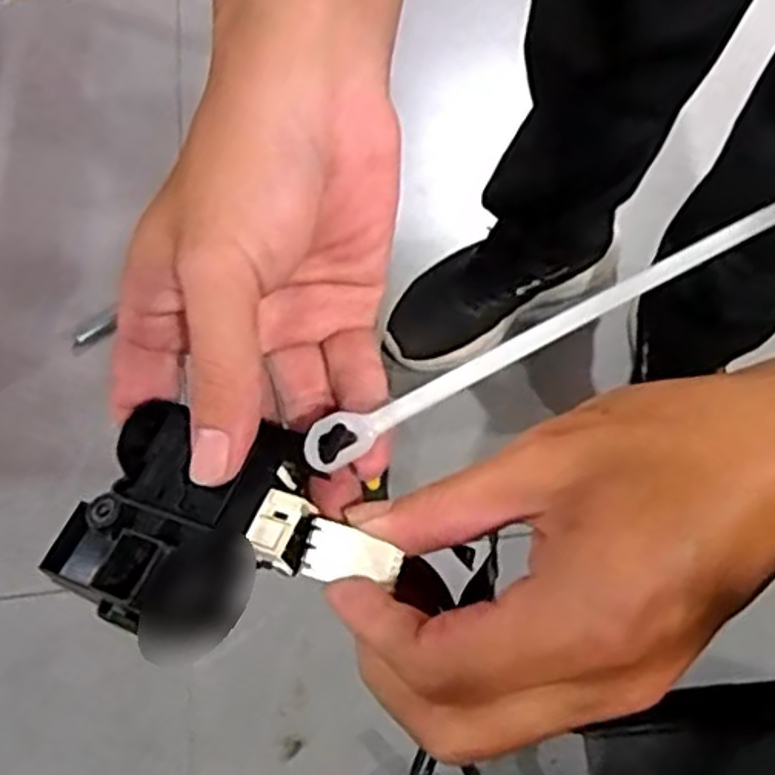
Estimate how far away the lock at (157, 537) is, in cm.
22.8
